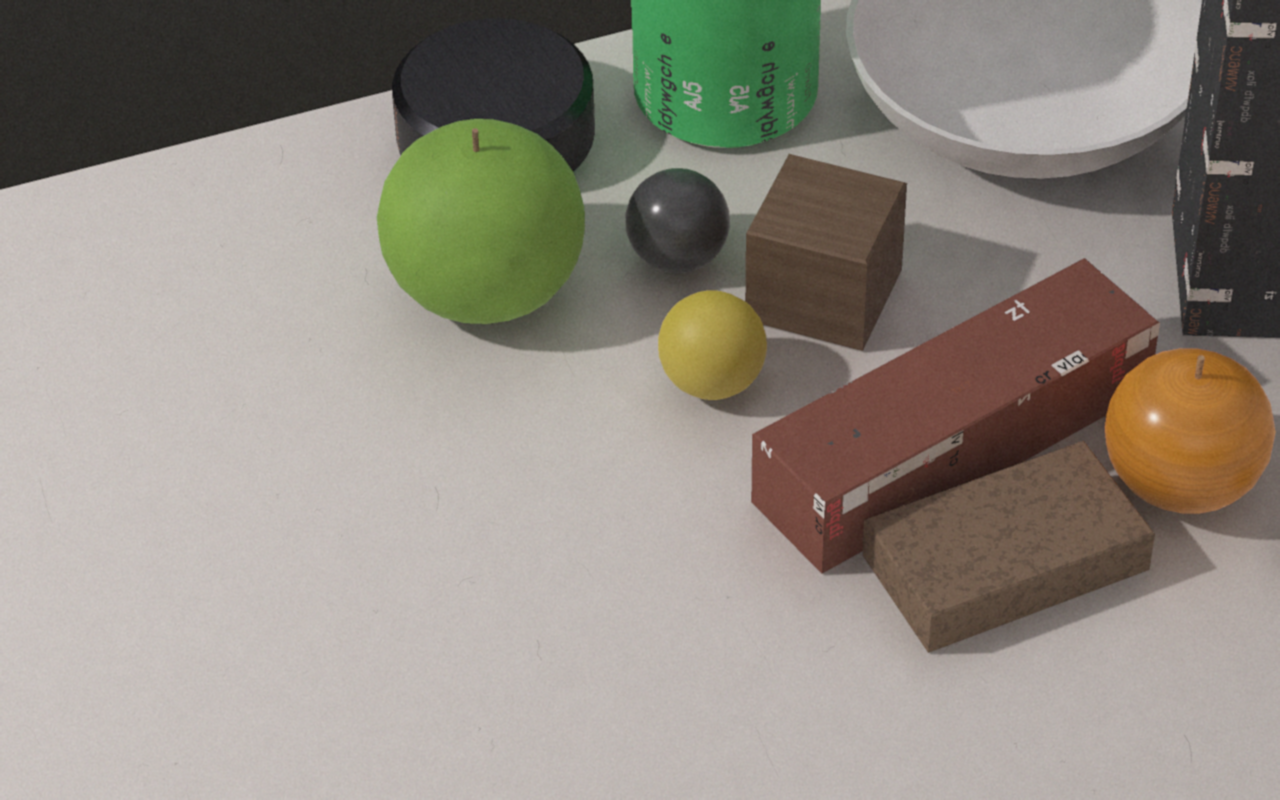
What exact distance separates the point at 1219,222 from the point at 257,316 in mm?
386

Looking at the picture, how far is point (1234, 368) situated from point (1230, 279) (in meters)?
0.074

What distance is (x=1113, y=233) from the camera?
1.334 m

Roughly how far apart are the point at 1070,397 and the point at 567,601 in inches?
8.26

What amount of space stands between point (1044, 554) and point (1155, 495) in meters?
0.052

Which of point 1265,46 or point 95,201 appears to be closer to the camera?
point 1265,46

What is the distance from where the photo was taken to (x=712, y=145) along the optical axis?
1.366m

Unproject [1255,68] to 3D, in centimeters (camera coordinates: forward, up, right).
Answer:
(119.0, 12.2, 22.7)

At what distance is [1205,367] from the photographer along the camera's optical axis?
1200 millimetres

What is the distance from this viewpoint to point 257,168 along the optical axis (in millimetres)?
1370

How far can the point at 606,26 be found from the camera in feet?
6.265

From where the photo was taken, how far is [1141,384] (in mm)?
1201

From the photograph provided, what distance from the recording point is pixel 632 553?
121.7 cm

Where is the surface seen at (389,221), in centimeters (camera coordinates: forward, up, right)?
(126.7, 7.0, -9.8)

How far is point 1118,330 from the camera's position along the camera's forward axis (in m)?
1.239

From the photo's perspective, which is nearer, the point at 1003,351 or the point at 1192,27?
the point at 1003,351

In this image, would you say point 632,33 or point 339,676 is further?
point 632,33

